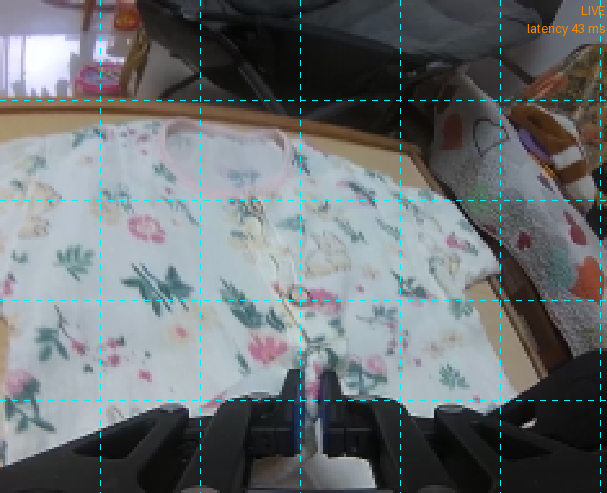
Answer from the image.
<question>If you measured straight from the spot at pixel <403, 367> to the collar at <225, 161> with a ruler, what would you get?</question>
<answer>20.6 cm.</answer>
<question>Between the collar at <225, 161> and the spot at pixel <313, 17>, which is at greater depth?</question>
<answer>The spot at pixel <313, 17>.</answer>
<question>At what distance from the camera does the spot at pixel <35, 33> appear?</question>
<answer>123.4 cm.</answer>
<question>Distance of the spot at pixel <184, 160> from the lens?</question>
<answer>29.6 cm.</answer>
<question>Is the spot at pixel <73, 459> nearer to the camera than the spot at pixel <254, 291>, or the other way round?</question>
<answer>The spot at pixel <73, 459>.</answer>
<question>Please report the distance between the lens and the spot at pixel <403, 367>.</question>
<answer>24.8 cm.</answer>
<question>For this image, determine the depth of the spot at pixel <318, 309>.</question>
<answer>24.8 cm.</answer>
